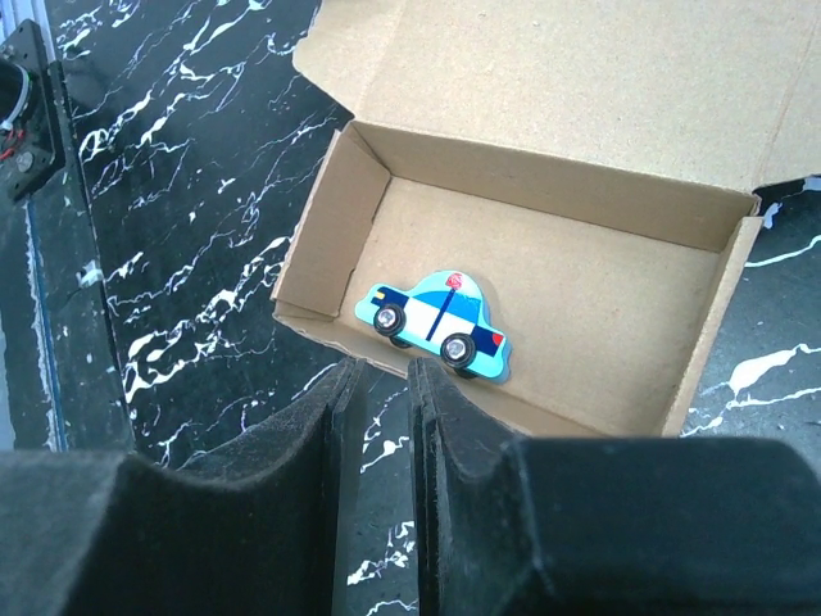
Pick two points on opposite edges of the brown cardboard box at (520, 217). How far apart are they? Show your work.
Real span ≈ 18.5 cm
Edges: (303, 217), (757, 217)
Apparent span = 757 - 303 = 454 px
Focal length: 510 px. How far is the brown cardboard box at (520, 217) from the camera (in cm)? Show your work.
Distance = focal length · real span / apparent span = 510 · 18.5 / 454 = 20.8 cm
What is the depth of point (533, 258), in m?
0.245
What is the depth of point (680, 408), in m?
0.162
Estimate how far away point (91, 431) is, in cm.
35.8
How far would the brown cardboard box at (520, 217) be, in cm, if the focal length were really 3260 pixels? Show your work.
Distance = focal length · real span / apparent span = 3260 · 18.5 / 454 = 132.8 cm
